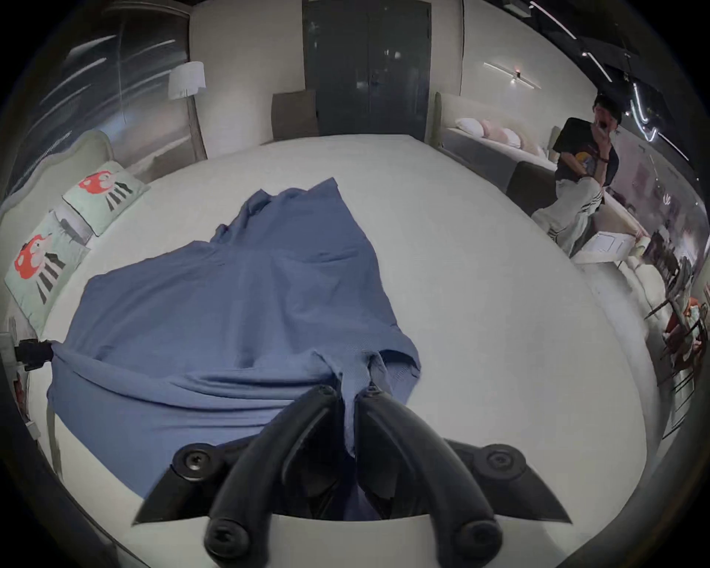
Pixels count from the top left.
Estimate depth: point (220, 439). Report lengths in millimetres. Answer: 104 mm
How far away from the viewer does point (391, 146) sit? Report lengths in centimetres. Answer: 68.0 cm
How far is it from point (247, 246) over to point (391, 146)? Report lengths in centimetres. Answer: 69.6 cm
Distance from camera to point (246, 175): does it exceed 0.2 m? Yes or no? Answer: Yes
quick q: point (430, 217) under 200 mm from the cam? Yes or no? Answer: No
